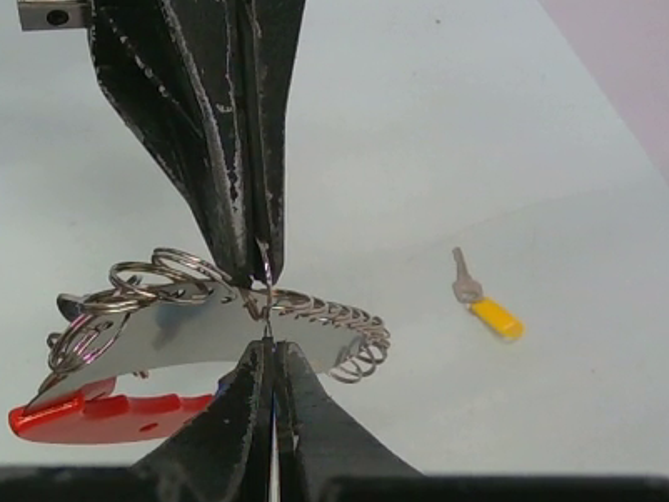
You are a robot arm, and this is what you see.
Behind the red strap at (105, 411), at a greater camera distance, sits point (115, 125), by 33.1 centimetres.
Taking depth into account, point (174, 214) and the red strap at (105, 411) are 32.3 centimetres apart.
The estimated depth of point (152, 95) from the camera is 17.8 centimetres.
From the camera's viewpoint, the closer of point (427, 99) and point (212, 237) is point (212, 237).
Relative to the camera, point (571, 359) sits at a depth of 55.2 centimetres.
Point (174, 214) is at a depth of 48.5 centimetres.
